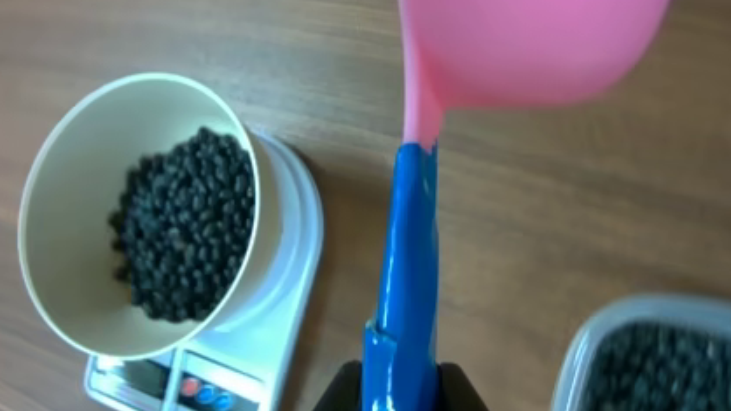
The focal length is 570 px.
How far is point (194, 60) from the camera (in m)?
0.462
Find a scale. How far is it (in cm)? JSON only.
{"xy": [198, 392], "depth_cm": 38.8}
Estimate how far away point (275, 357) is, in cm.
37.3
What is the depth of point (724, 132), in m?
0.342
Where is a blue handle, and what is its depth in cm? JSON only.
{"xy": [401, 369], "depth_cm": 7.2}
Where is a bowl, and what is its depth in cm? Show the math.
Position in the image: (149, 111)
Edges: (84, 98), (200, 329)
Span in pixels = sqrt((200 - 84)^2 + (329 - 98)^2) = 258 px
Actual span ≈ 16.2 cm
Depth = focal length * actual span / span in pixels = 570 * 16.2 / 258 = 35.8 cm
